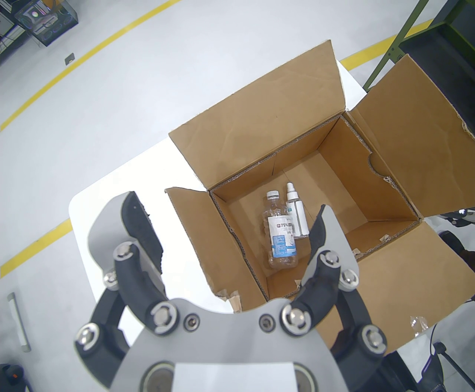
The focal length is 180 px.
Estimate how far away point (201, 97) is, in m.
1.283
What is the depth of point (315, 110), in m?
0.313
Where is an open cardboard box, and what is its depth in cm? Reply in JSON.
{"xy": [372, 179], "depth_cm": 34.0}
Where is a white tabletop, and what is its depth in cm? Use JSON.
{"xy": [122, 185], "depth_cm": 55.7}
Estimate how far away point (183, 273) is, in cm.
48.5
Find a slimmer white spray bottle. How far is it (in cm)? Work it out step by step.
Location: (297, 212)
Edge pixels: (289, 182), (302, 237)
Size in the image = √((302 - 289)² + (237 - 182)²) = 57 px
Physical size ≈ 13.9 cm
Depth = focal length × physical size / size in the image = 180 × 13.9 / 57 = 43.9 cm
